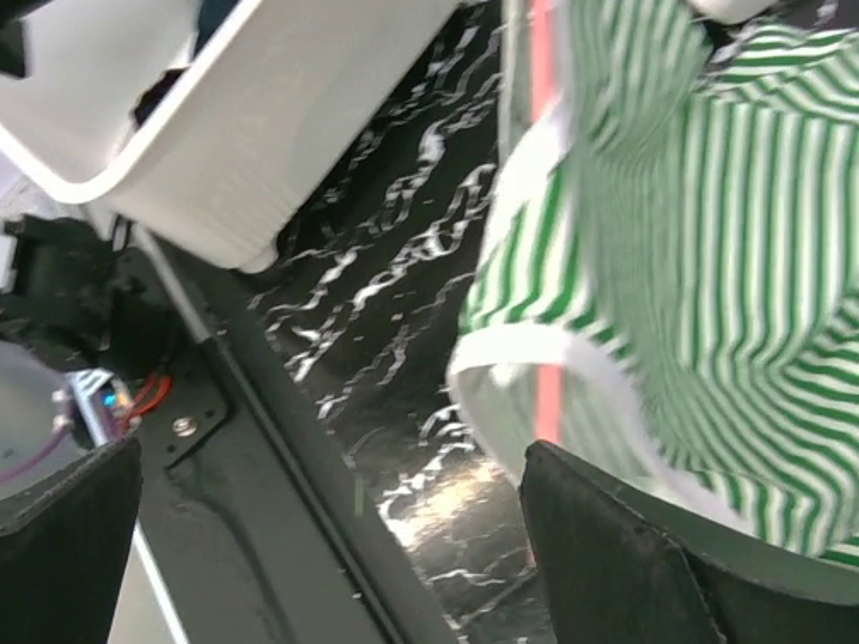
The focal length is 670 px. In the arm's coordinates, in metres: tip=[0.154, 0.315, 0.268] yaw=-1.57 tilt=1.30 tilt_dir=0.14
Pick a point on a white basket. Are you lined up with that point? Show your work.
White basket: at (286, 86)
Where the gripper would land if it went straight down: (547, 566)
Gap right in the image ≈ -0.098 m
Gap up in the image ≈ 0.275 m
Image right, in the arm's axes = (cos(yaw), sin(yaw)) = (cos(-1.57), sin(-1.57)) = (0.001, -1.000)
Image up, in the arm's axes = (-sin(yaw), cos(yaw)) = (1.000, 0.001)
Move = gap right × image right + gap up × image up = -0.098 × (0.001, -1.000) + 0.275 × (1.000, 0.001) = (0.275, 0.098) m
New position = tip + move = (0.154, 0.315) + (0.275, 0.098) = (0.429, 0.413) m
Length of the move = √(0.275² + 0.098²) = 0.292 m
Lined up (within 0.02 m)? 0.292 ≥ 0.02, so no
